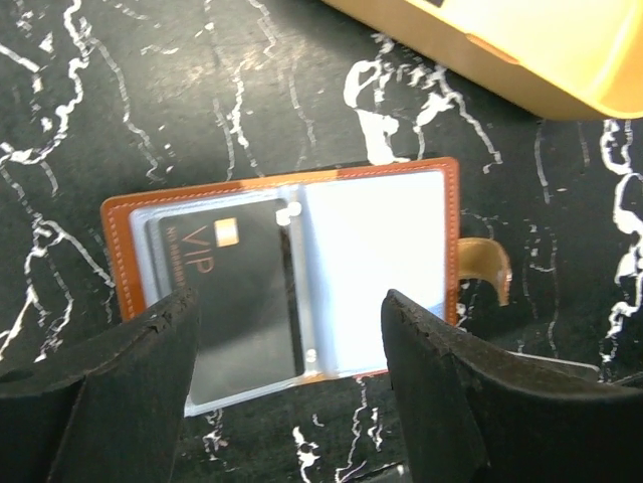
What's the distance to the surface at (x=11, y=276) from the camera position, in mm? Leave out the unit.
170
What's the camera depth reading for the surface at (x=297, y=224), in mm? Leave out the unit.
187
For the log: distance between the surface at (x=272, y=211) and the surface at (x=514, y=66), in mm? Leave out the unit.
110
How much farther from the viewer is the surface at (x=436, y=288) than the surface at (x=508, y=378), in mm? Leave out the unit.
140
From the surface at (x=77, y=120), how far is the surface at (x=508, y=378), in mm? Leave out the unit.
172
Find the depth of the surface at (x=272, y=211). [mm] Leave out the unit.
184
